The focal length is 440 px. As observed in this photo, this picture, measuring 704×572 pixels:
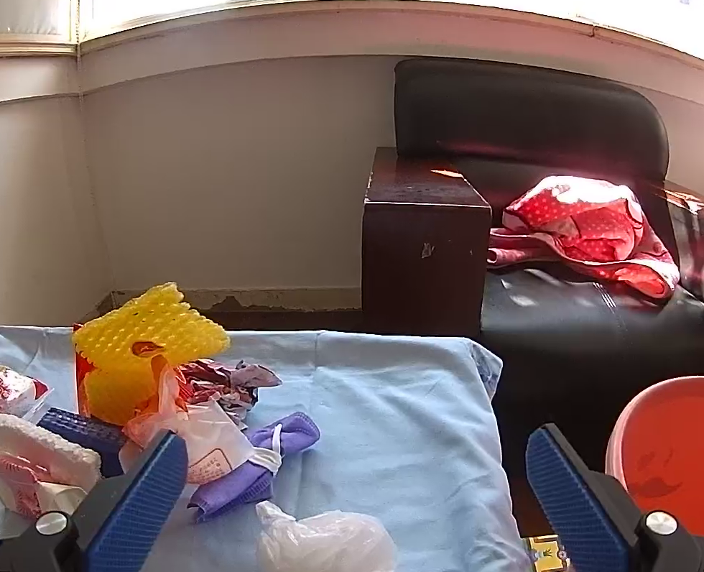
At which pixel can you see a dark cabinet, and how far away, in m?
(427, 256), 0.621 m

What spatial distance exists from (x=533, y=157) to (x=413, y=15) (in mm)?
508

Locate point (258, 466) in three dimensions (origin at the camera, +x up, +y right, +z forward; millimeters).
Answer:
(-103, -55, 238)

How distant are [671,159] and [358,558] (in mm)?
1650

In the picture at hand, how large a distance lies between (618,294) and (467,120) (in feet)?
1.858

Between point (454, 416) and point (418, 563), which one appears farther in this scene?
point (454, 416)

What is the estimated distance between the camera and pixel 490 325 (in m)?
0.672

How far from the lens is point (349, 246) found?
4.588ft

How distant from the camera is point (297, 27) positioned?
1075 millimetres

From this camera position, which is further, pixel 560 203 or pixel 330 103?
pixel 330 103

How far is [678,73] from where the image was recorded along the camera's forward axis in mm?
1045

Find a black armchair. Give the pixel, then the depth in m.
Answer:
[570, 278], 0.798 m

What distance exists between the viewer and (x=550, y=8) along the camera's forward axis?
110.2 centimetres

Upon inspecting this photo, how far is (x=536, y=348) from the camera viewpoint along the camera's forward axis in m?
0.653

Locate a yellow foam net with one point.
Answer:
(149, 346)

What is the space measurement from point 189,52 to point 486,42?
84.8cm

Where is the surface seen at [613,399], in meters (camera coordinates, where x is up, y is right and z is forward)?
(-0.195, 0.459, 0.660)

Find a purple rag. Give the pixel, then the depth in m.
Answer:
(233, 491), 0.218 m

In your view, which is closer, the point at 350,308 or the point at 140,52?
the point at 140,52

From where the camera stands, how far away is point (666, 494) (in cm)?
28.4

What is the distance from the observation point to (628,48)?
103.0cm
